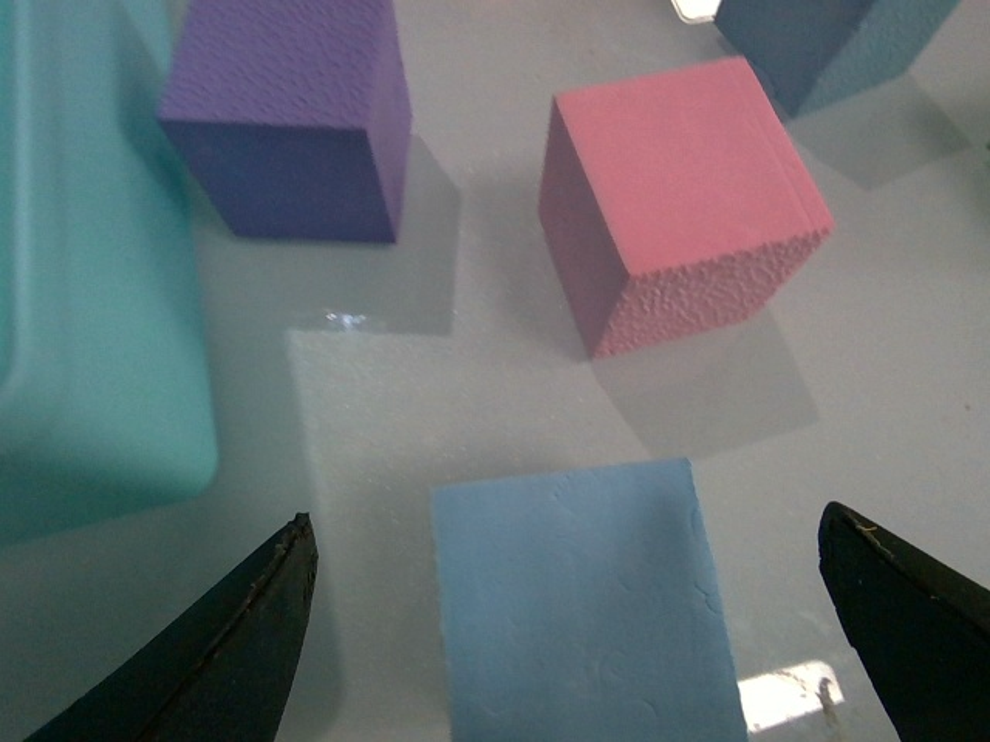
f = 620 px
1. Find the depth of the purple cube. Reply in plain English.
Close to 6.7 inches.
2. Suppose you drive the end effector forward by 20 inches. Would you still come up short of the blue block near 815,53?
nope
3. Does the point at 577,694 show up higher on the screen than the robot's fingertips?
Nope.
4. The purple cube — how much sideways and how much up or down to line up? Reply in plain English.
Approximately 2.6 inches to the left and 1.9 inches up.
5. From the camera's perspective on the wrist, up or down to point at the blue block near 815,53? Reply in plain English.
Camera frame says up.
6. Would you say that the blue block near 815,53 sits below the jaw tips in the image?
Nope.
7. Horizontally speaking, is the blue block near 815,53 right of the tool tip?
yep
